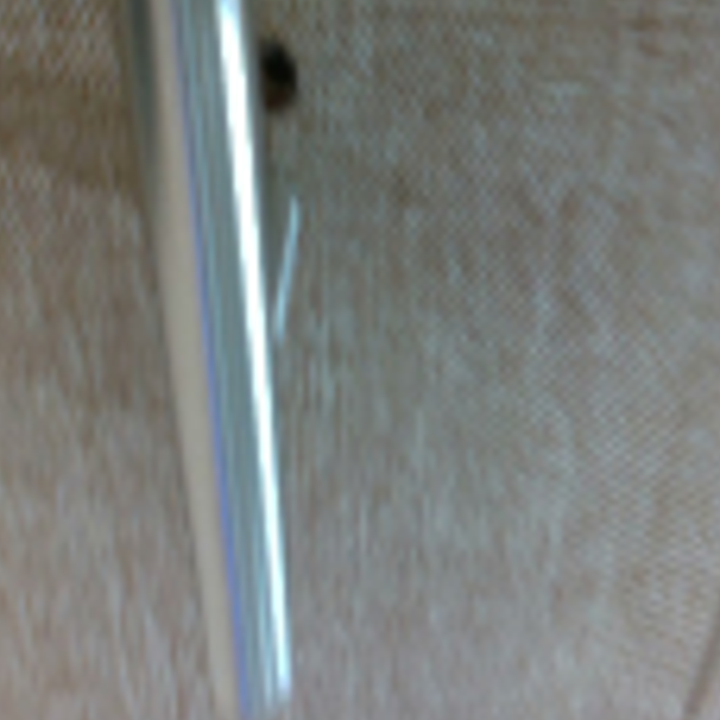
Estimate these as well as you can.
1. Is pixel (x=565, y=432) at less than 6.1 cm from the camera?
No
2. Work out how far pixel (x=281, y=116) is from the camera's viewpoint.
11.0 cm
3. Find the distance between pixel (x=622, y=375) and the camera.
13.2 cm
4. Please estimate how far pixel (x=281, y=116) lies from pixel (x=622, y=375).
6.5 cm
